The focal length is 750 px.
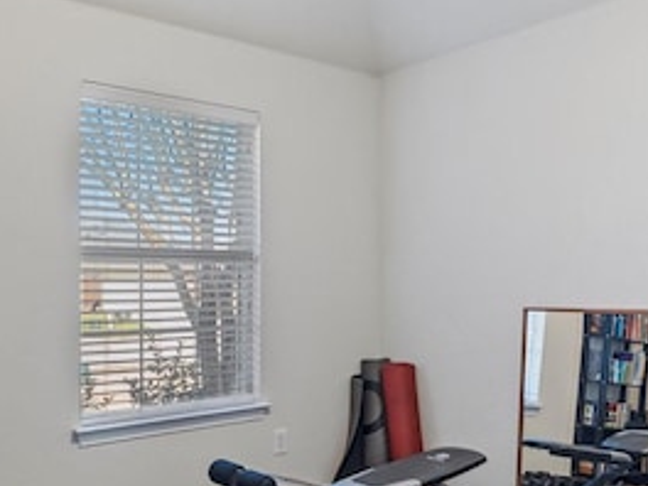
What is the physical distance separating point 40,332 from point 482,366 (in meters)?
2.04

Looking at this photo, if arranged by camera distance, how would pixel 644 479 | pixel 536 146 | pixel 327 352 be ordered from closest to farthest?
pixel 644 479 < pixel 536 146 < pixel 327 352

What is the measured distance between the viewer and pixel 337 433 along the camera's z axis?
162 inches

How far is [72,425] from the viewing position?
331cm

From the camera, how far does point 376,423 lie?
3.96 metres

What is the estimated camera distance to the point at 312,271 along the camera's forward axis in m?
4.09

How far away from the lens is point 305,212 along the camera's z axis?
13.4 feet

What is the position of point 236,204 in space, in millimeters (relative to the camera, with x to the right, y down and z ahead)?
(-424, -187, 3901)

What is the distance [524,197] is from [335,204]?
112 centimetres

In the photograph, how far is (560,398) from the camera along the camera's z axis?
3.31 m

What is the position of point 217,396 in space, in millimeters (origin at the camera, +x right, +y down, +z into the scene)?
(-516, 774, 3809)

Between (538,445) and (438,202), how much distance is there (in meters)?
1.37

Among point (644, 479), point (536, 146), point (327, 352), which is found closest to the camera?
point (644, 479)

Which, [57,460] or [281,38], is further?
[281,38]

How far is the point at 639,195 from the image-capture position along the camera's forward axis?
3.05 m

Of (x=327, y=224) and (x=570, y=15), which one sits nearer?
(x=570, y=15)

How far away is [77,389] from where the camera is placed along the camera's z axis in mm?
3337

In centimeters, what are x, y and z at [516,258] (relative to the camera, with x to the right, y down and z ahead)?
(95, 8, 356)

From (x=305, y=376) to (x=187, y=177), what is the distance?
3.96 ft

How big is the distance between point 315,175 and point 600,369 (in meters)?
1.83

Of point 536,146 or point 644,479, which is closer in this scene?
point 644,479

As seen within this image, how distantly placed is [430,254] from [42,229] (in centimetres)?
190

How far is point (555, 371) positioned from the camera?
333 centimetres
